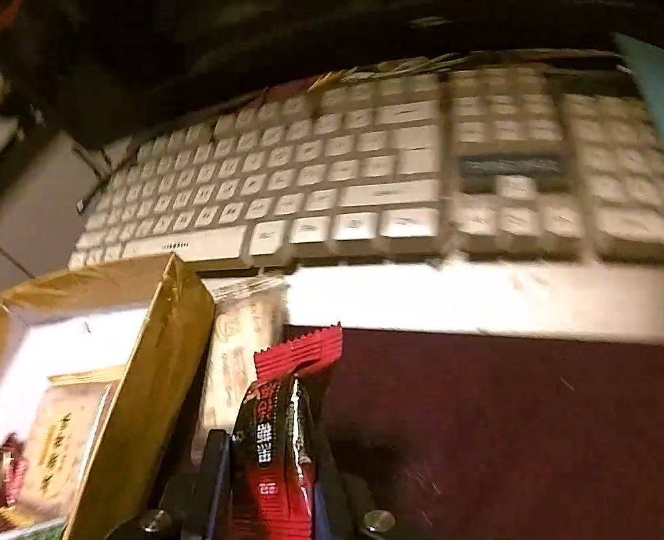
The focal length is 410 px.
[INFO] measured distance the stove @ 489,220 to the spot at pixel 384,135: stove not found
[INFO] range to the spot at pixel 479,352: 16 cm
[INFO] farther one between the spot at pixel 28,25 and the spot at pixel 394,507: the spot at pixel 28,25
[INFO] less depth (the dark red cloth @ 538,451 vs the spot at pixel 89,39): the dark red cloth @ 538,451
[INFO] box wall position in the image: 151,392
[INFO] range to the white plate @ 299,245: white plate not found
